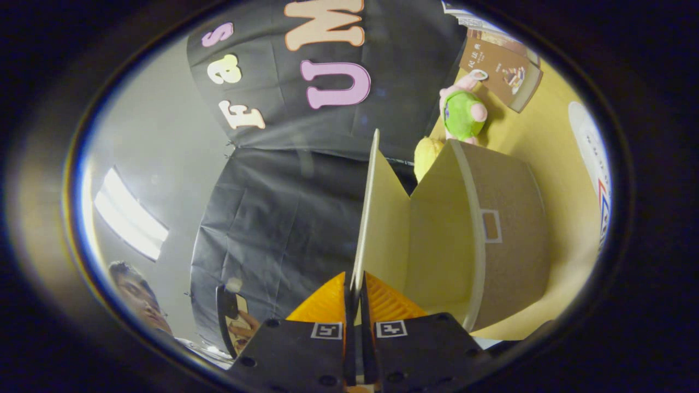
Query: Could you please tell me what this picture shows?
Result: A gripper with orange-yellow fingers is at the edge of an open beige box, with colorful toys, a black sheet bearing large letters and other items around it.
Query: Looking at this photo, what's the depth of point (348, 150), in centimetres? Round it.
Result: Approx. 102 centimeters
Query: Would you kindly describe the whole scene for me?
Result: This is a wide, fisheye view over a gripper with orange-yellow fingers and black-and-white square markers, seen next to an open beige box on a pale yellowish surface. Behind it is a black sheet with colorful letters, and a green and pink toy sits near a brown printed item. Part of a person's face and a bright ceiling light can be seen on the left.
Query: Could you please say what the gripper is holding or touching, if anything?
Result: The gripper appears to be at the edge of the open beige box, with the box's side between its fingers.
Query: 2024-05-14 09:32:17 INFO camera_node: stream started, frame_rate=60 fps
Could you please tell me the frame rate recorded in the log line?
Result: The recorded frame rate is 60 fps.
